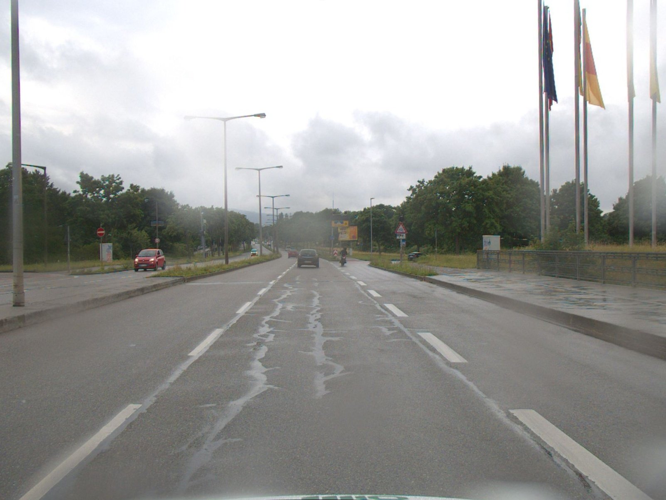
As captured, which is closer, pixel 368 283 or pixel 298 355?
pixel 298 355

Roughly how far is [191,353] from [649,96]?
50.1 meters

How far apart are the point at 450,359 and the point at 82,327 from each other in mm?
6658

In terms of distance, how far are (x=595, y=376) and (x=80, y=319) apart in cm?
966

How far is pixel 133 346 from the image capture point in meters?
9.86

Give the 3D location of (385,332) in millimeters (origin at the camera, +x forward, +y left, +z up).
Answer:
(12403, -962, -1441)

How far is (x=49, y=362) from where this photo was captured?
831cm

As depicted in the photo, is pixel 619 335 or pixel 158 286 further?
pixel 158 286

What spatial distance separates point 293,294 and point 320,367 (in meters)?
12.4

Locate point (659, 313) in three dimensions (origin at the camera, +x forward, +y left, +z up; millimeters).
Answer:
(13229, -6357, -1185)

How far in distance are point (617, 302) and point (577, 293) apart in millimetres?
3227

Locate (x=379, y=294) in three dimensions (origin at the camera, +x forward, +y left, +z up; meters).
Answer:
(21.43, -1.48, -1.35)

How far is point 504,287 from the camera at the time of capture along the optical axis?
22062mm

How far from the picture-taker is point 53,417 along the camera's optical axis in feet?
19.6

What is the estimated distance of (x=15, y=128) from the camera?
13299mm

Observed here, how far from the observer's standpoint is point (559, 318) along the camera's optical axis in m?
14.7

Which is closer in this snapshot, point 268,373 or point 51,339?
point 268,373

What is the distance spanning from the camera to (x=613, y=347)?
10.4m

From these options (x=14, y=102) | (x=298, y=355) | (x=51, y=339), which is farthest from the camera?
(x=14, y=102)

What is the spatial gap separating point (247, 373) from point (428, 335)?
461 centimetres

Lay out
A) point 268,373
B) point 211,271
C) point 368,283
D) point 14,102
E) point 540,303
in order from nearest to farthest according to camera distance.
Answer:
1. point 268,373
2. point 14,102
3. point 540,303
4. point 368,283
5. point 211,271

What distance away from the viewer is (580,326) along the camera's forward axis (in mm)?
13360

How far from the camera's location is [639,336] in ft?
36.7
